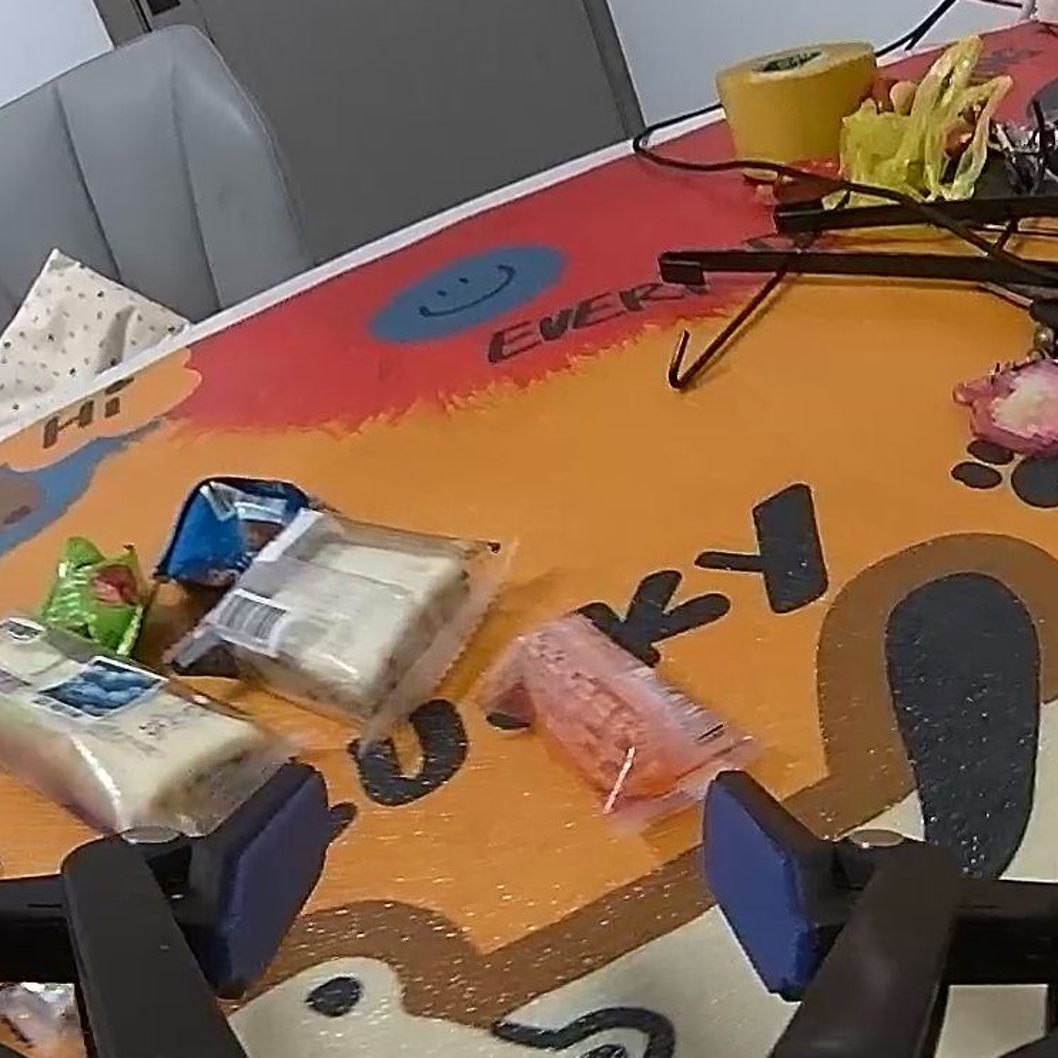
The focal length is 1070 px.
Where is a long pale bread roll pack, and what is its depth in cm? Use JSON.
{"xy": [116, 726], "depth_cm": 25.5}
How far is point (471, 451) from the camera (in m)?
0.37
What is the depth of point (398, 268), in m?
0.55
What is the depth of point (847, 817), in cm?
20.3
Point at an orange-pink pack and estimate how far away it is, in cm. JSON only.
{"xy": [615, 712], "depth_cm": 22.2}
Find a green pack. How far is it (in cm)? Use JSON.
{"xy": [94, 591], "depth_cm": 32.4}
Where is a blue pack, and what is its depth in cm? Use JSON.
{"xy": [230, 526], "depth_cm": 34.0}
